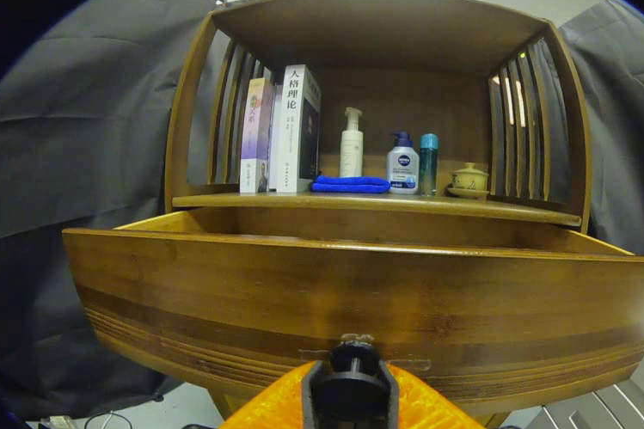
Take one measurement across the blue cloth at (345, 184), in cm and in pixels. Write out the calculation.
Physical span ≈ 13.4 cm
Edge pixels: (312, 183), (389, 186)
Span in the image = √((389 - 312)² + (186 - 183)²) = 77 px
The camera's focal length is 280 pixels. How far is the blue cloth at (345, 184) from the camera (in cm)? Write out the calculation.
Distance = focal length · physical span / span in the image = 280 · 13.4 / 77 = 48.7 cm
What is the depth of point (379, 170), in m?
0.619
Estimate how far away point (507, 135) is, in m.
0.477
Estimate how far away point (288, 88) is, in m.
0.384
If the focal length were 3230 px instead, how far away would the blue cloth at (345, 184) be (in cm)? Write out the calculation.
Distance = focal length · physical span / span in the image = 3230 · 13.4 / 77 = 562.1 cm
